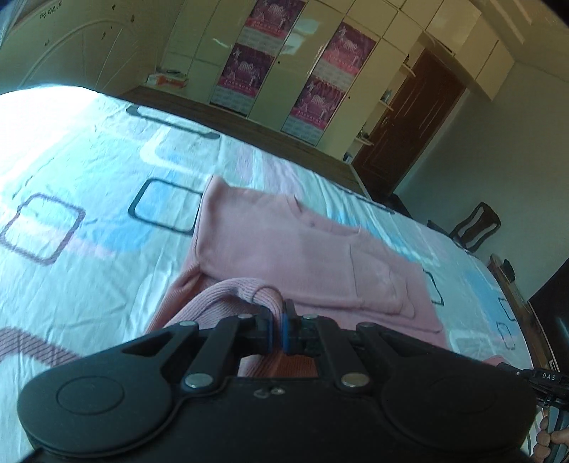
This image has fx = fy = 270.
what is distance of the pink sweater located at (284, 249) to the camera
[a] 4.4 ft
[b] 8.2 ft
[c] 2.4 ft
[d] 1.3 ft
[d]
Now find how far the patterned bed located at (89, 171) is from the pink sweater located at (284, 249).
[a] 1.1 ft
[b] 0.6 ft
[a]
Can you measure the spot at pixel (351, 82) to the spot at pixel (242, 99)?
[a] 3.4 ft
[b] 7.5 ft
[a]
What depth would a depth sensor at the camera report for the patterned bed located at (89, 171)?
[a] 1.1 ft
[b] 2.0 ft
[a]
Estimate the distance that separates the spot at pixel (89, 151) and the spot at pixel (437, 99).
[a] 8.0 ft
[b] 18.0 ft
[c] 12.1 ft
[c]
How far is the spot at pixel (242, 99) from me, looking through this camera?
[a] 13.2 ft
[b] 7.2 ft
[b]
Which has the larger depth value, the spot at pixel (388, 309) or the spot at pixel (298, 23)?
[a] the spot at pixel (298, 23)
[b] the spot at pixel (388, 309)
[a]
